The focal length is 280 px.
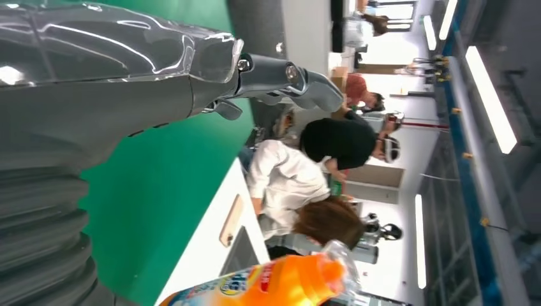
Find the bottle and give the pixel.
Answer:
[267, 283]

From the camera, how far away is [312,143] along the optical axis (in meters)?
2.032

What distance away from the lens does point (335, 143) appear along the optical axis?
1947 mm
